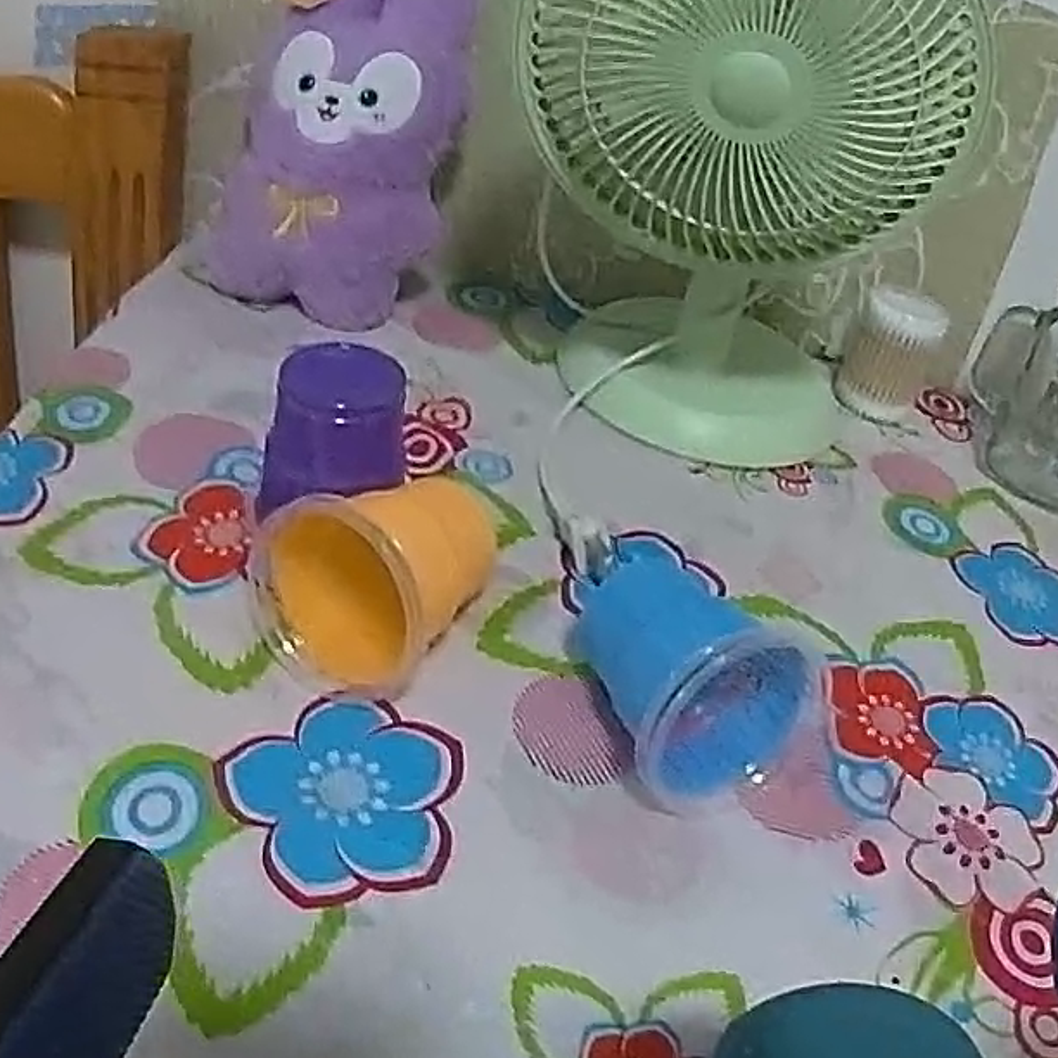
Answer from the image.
Input: Which border of the frame, right or left, lies nearest the green desk fan?
Output: Right.
Input: To stop the green desk fan from being pushed sideways into the purple plush toy, which side of the green desk fan should a stopper go on, right or left, as the camera sees it?
Output: Left.
Input: Should a gripper that must stay clear of the blue cup at pixel x=690, y=671 avoid moving right from the purple cup at pixel x=336, y=429, as seen by the camera?
Output: Yes.
Input: After rotating the picture a whole turn, is the blue cup at pixel x=690, y=671 on the left or right of the purple cup at pixel x=336, y=429?
Output: Right.
